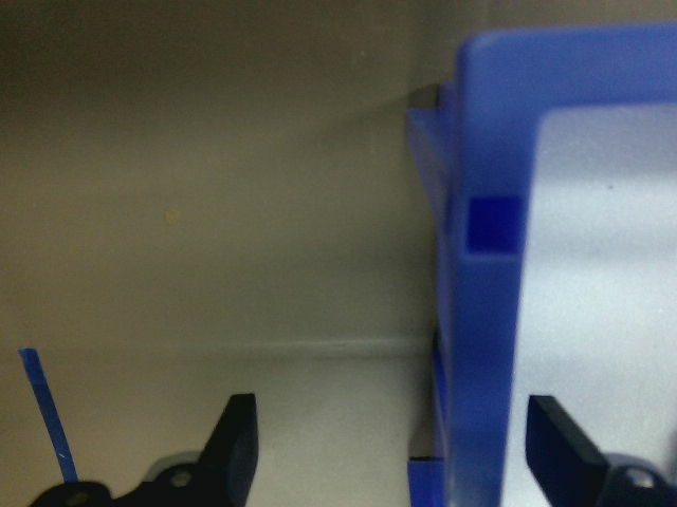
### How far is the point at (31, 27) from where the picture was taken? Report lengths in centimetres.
20.3 cm.

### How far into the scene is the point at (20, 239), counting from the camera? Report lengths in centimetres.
23.6 cm.

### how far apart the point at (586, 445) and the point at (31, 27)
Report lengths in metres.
0.249 m.

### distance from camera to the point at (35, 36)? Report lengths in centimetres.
20.4 cm.

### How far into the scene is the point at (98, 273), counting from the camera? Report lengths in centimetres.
24.1 cm.

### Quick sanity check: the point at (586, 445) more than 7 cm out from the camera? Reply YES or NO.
YES.

